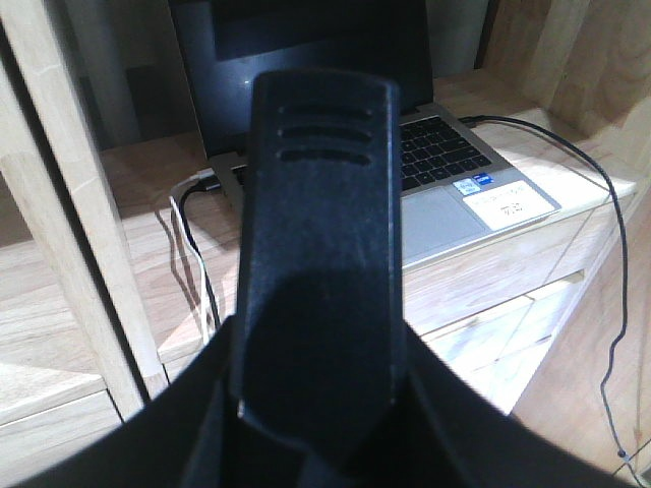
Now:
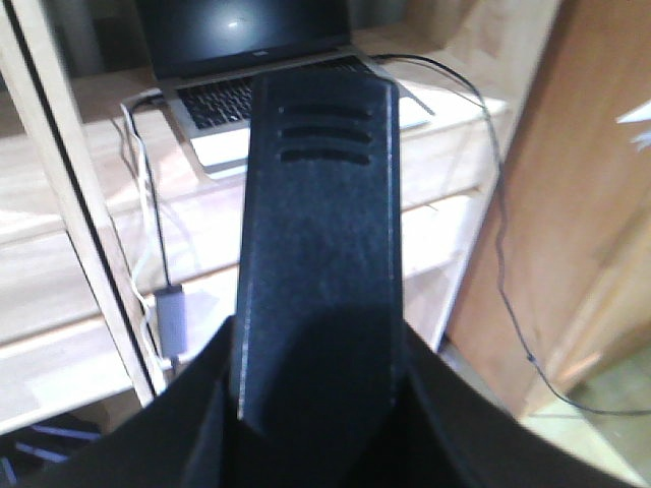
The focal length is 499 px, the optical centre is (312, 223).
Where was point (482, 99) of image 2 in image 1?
[609, 179]
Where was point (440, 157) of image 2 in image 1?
[552, 247]
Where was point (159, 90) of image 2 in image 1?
[212, 172]
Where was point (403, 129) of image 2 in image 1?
[521, 223]
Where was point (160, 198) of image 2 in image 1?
hidden
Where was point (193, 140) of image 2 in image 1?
hidden
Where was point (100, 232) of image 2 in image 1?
[148, 381]
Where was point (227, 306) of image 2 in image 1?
hidden
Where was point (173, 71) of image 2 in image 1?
[227, 145]
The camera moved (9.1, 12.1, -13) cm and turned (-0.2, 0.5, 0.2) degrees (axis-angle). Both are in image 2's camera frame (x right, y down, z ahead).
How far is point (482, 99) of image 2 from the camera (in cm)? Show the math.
In image 1: (609, 179)
Lens distortion: small
Corrected for the turn = (609, 179) rotated by (0.2, -0.5, -0.2) degrees = (603, 176)
Parallax in x = 603 - 482 = 121 px
Pixels from centre = 603 - 312 = 291 px
Depth = (focal length * move right - pixels from centre * move ahead) / parallax = (499 * 9.1 - 291 * (-13)) / 121 = (4540.9 - (-3783)) / 121 = 8323.9 / 121 = 68.8 cm
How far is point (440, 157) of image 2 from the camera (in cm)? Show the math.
In image 1: (552, 247)
Lens distortion: small
Corrected for the turn = (552, 247) rotated by (0.2, -0.5, -0.2) degrees = (547, 244)
Parallax in x = 547 - 440 = 107 px
Pixels from centre = 547 - 312 = 235 px
Depth = (focal length * move right - pixels from centre * move ahead) / parallax = (499 * 9.1 - 235 * (-13)) / 107 = (4540.9 - (-3055)) / 107 = 7595.9 / 107 = 71.0 cm
